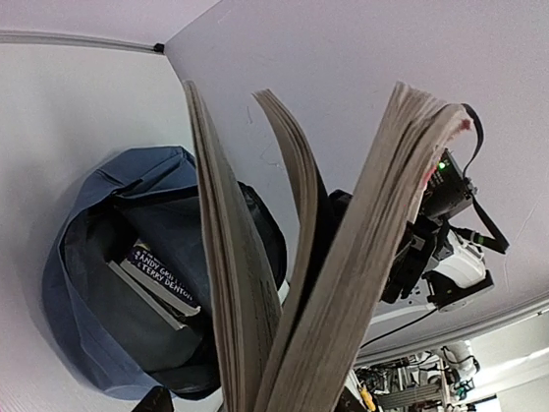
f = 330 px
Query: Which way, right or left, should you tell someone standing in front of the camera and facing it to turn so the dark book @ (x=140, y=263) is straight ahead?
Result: right
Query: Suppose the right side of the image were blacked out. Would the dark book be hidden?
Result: no
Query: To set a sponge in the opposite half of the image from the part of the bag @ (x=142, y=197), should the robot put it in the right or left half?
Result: right
